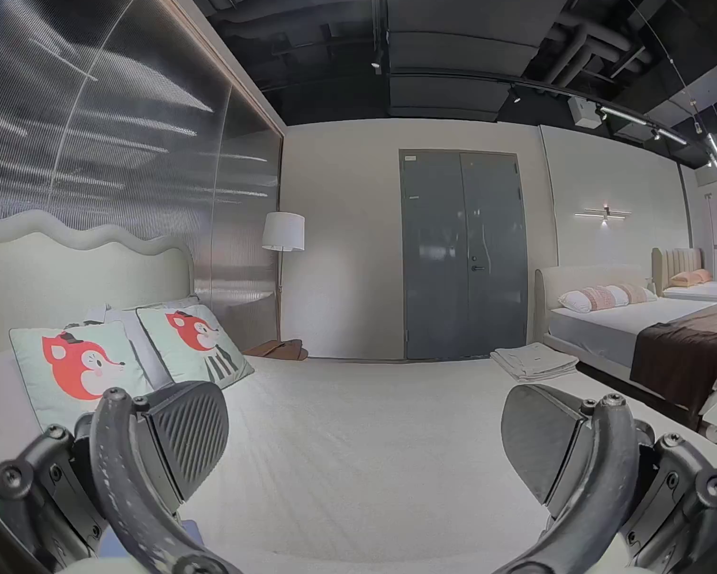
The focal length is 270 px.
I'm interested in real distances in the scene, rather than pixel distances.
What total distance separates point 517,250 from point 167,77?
137.61 inches

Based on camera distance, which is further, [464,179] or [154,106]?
[464,179]

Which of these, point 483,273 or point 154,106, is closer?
point 154,106

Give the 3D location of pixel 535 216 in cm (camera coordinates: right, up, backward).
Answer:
(205.7, 77.5, -261.4)

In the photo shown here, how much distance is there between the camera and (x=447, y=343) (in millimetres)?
2812

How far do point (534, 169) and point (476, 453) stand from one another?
3271mm

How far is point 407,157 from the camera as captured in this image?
8.986ft

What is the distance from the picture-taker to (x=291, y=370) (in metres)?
1.202

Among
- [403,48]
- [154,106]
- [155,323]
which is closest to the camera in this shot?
[155,323]

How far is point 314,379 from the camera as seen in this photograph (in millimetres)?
1103

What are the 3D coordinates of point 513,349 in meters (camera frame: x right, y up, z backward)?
(0.770, -0.330, -1.186)

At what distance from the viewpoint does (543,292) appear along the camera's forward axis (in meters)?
2.479

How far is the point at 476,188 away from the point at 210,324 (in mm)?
2840

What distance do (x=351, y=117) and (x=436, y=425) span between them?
3208mm

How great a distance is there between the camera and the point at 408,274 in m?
2.811

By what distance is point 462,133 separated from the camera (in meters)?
2.650

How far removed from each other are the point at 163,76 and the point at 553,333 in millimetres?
3840

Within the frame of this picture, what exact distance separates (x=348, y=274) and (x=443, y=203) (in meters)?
1.294

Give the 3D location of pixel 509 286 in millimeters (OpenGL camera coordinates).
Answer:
(1681, -25, -2702)

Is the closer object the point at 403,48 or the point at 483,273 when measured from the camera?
the point at 403,48

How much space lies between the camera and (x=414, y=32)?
1.399m

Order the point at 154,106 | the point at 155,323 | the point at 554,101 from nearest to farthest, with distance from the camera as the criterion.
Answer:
the point at 155,323 → the point at 154,106 → the point at 554,101

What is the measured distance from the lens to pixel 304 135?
112.19 inches
